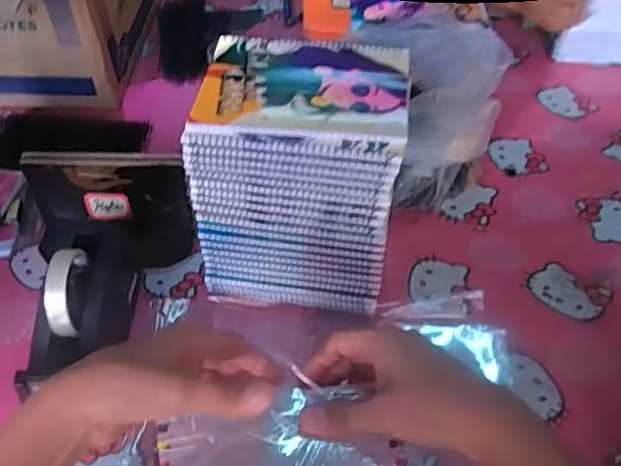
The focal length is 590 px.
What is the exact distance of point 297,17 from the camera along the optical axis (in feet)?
3.70

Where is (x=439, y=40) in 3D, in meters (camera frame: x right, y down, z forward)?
(0.183, -0.273, 0.854)

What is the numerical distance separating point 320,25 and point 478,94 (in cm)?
40.9

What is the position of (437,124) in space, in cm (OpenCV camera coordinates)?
(16.1, -13.8, 76.8)

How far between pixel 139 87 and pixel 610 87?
30.57 inches

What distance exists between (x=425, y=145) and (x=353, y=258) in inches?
8.74

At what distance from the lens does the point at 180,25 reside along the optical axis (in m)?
1.14

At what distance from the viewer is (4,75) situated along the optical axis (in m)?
0.91

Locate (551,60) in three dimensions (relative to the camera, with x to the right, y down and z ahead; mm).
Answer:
(412, -295, 1048)

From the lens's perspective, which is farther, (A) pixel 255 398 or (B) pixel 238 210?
(B) pixel 238 210

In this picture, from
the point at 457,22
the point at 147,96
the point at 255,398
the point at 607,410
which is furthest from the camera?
the point at 147,96

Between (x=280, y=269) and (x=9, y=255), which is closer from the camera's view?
(x=280, y=269)

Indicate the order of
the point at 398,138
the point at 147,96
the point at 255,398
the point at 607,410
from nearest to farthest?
the point at 255,398
the point at 398,138
the point at 607,410
the point at 147,96

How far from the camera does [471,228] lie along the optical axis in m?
0.79

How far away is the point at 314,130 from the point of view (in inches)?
20.72

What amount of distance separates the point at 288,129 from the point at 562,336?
15.38 inches

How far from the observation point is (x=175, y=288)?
711mm

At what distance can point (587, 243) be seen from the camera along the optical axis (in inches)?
30.21

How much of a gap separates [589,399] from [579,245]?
8.58 inches

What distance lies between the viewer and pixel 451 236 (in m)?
0.78

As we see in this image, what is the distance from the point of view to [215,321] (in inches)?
27.12

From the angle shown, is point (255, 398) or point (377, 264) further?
point (377, 264)

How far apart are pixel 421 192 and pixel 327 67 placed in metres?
0.25
